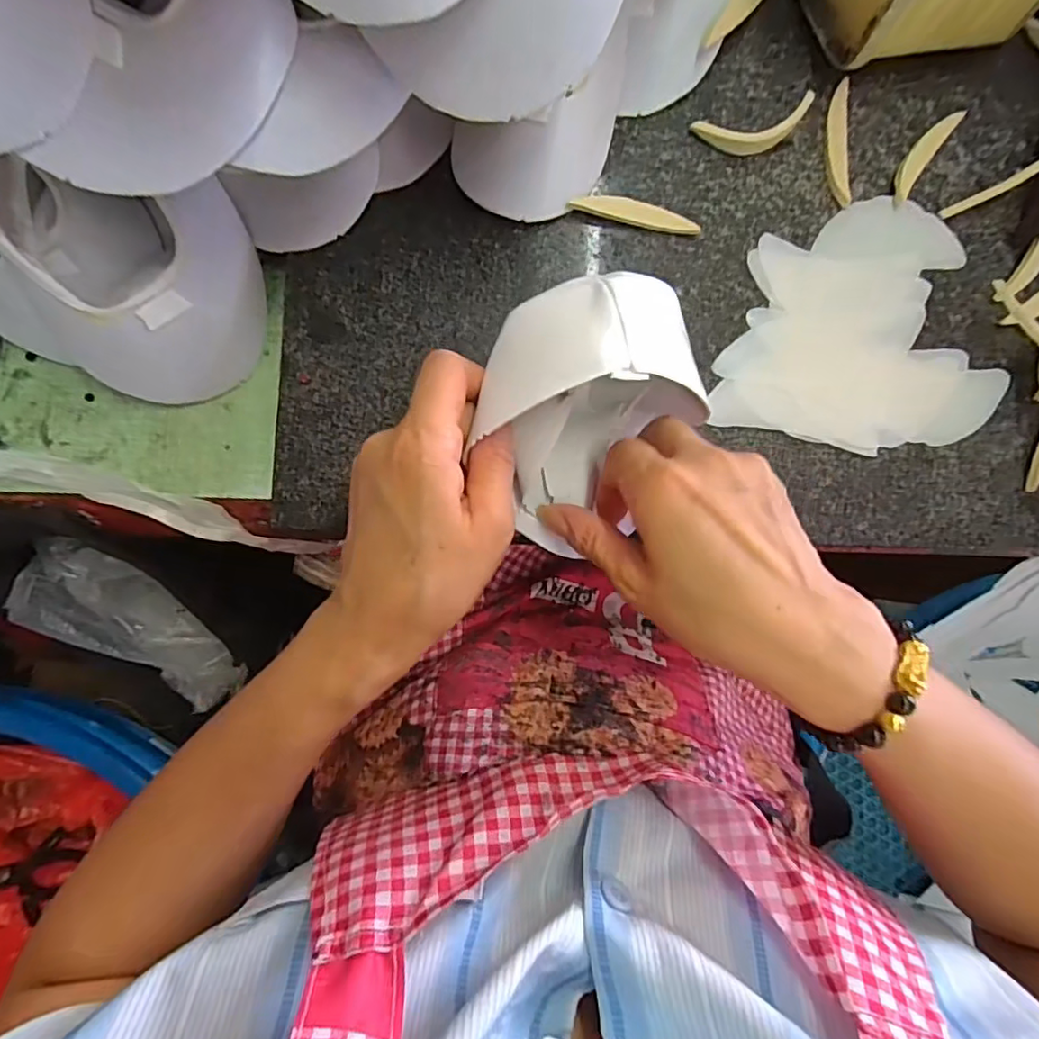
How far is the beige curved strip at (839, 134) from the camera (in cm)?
33.9
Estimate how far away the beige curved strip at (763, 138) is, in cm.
32.9
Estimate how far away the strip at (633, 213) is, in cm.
32.7
